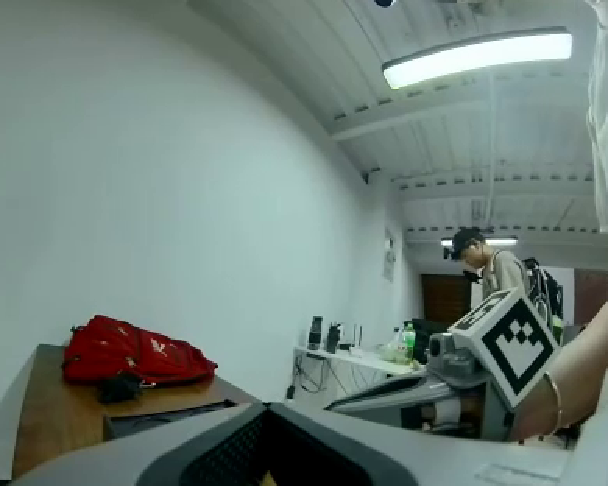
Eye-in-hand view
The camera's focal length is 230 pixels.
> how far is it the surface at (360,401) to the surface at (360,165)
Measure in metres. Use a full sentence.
The vector from the surface at (360,401) to the surface at (360,165) has a length of 3.02 meters.
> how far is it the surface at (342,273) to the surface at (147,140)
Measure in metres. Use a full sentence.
The vector from the surface at (342,273) to the surface at (147,140) has a length of 1.88 meters.
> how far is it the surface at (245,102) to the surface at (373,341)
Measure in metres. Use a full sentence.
The vector from the surface at (245,102) to the surface at (373,341) has a length of 2.39 meters.
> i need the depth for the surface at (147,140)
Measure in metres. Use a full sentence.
In camera coordinates, the surface at (147,140) has a depth of 0.87 meters.
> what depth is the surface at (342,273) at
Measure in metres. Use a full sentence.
Seen from the camera, the surface at (342,273) lies at a depth of 2.26 meters.
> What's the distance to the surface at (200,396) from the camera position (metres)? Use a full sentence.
Relative to the camera, the surface at (200,396) sits at a depth of 0.51 meters.
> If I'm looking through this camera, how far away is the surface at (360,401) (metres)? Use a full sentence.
The surface at (360,401) lies at roughly 0.17 meters from the camera.
